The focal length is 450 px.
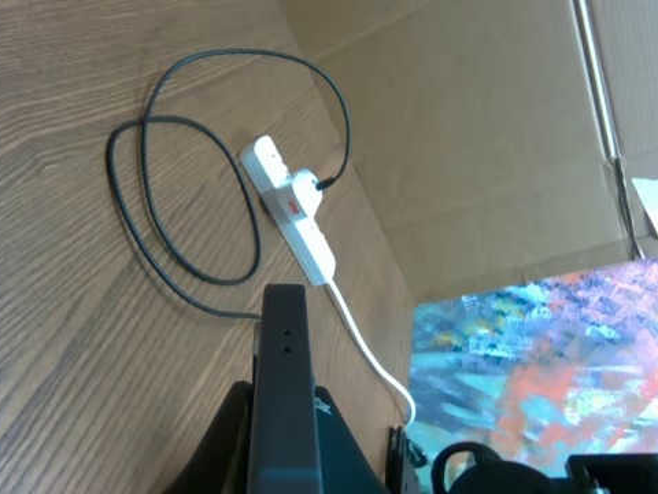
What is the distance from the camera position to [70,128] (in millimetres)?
314

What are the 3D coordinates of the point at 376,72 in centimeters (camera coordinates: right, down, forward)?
(8.5, -32.1, 82.6)

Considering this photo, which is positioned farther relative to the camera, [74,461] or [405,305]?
[405,305]

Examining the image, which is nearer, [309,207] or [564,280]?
[309,207]

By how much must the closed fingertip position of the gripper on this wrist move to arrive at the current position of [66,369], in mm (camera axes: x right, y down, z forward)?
(-153, 43, 167)

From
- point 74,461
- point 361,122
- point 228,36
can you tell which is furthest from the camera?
point 361,122

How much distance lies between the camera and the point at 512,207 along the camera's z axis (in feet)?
2.94

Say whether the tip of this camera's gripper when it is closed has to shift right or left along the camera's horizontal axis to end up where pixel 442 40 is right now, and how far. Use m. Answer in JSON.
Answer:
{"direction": "right", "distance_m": 0.201}

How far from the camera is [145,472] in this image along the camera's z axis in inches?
11.55

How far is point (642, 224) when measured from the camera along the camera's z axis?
2.834ft

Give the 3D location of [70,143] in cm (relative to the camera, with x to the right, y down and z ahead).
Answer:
(-19.0, -7.6, 31.0)

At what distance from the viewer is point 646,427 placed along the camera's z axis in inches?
43.40

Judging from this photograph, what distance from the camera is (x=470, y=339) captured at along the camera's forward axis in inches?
42.24

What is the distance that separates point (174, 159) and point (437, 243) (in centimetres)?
67.4

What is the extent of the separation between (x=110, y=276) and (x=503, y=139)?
742 mm

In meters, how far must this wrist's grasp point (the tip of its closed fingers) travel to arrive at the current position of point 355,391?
0.57

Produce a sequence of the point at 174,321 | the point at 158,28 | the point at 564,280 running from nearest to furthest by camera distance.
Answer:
the point at 174,321 < the point at 158,28 < the point at 564,280

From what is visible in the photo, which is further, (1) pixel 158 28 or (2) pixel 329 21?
(2) pixel 329 21

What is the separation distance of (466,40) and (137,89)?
1.940ft

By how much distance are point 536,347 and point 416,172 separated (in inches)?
19.66

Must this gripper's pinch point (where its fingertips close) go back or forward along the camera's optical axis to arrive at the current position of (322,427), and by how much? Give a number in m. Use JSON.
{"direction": "back", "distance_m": 0.022}

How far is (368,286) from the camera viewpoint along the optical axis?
2.636 ft

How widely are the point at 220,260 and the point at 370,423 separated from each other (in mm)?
363

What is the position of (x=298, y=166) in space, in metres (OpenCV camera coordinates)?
(-0.048, -0.122, 0.675)

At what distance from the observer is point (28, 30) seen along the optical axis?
0.989ft

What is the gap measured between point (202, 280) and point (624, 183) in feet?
2.58

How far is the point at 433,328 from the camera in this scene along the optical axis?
1.08m
